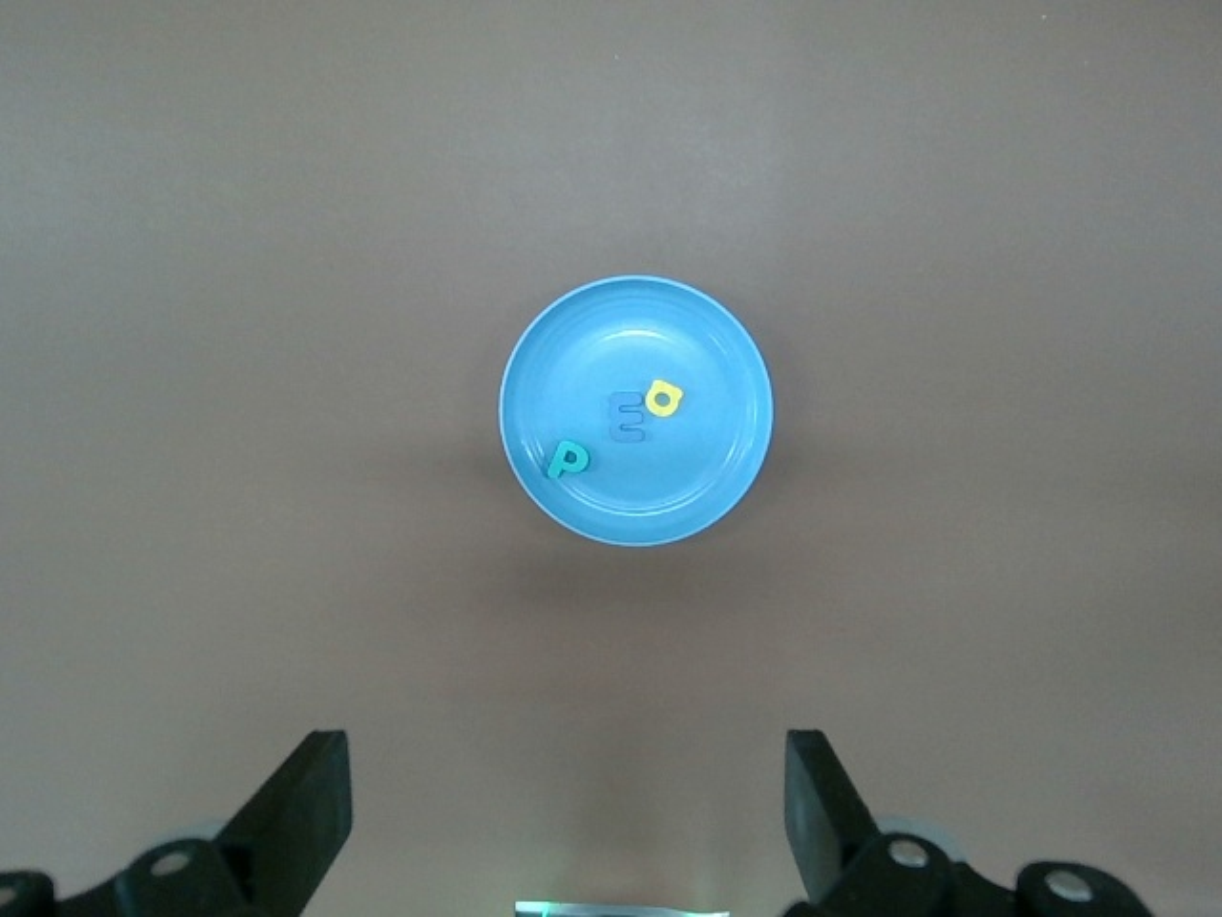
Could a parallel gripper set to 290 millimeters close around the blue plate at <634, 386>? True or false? True.
